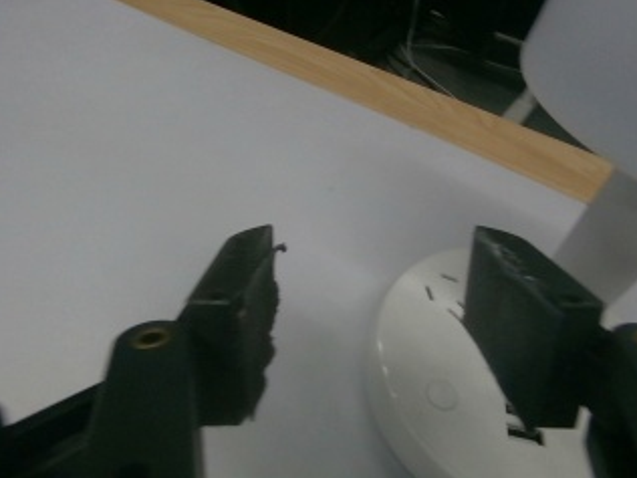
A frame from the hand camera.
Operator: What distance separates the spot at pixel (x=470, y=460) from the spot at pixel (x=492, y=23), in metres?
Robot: 1.934 metres
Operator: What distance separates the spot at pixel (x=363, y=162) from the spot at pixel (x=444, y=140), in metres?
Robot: 0.094 metres
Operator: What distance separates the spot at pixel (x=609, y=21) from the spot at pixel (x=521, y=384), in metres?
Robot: 0.068 metres
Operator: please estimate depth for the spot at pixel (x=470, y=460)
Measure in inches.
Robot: 5.9 inches
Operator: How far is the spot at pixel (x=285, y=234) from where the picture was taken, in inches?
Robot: 9.8 inches
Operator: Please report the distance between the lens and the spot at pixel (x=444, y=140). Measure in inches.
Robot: 13.8 inches
